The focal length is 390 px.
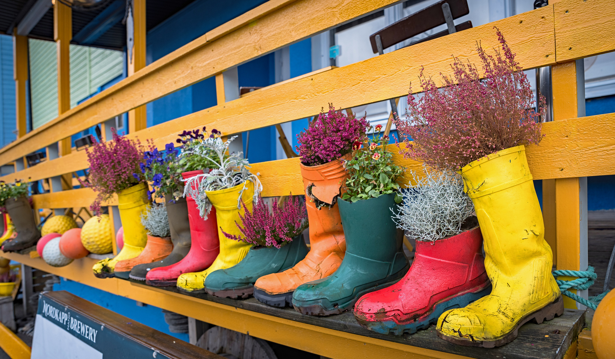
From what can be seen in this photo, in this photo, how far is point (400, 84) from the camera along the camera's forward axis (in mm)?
1399

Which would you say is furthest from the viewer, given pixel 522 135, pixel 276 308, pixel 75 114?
pixel 75 114

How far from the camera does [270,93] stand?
1.83m

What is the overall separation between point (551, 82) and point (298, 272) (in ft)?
3.54

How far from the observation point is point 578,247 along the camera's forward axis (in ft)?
3.62

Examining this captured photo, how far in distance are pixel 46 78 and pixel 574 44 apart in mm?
10842

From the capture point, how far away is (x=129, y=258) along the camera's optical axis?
7.09ft

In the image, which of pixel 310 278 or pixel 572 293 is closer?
pixel 572 293

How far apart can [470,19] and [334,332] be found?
2.94 m

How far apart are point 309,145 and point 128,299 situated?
3.29 m

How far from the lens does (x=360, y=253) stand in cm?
122

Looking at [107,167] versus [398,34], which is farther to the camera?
[107,167]

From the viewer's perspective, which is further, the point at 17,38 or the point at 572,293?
the point at 17,38

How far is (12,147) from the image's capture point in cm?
513

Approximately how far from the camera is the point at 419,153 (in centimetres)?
112

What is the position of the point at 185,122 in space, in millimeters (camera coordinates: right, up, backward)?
(-715, 334, -2301)

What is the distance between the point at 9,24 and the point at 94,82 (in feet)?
5.43

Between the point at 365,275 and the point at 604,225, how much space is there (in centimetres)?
168

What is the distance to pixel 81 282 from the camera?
340 centimetres

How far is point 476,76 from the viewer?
1.06 m

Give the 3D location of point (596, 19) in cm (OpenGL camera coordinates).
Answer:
(76, 42, -103)

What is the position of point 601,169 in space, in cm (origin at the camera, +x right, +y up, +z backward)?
(78, 3, -104)

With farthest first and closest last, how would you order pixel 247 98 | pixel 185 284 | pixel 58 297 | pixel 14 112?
pixel 14 112, pixel 58 297, pixel 247 98, pixel 185 284
